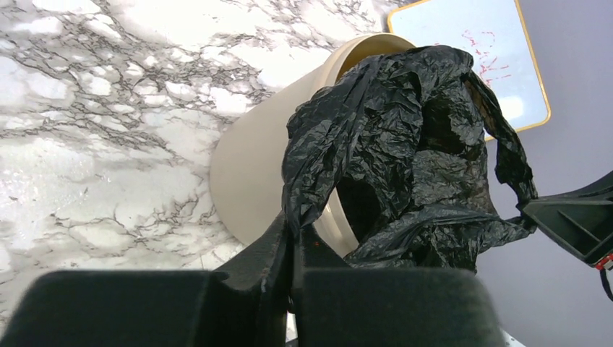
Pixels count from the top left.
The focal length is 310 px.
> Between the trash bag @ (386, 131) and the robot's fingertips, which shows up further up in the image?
In the image, the trash bag @ (386, 131) appears further up.
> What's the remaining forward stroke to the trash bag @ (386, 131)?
0.066 m more.
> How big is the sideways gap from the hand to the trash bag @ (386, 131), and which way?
Approximately 0.056 m right.
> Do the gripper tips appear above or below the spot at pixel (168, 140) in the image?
The gripper tips appear below the spot at pixel (168, 140) in the image.
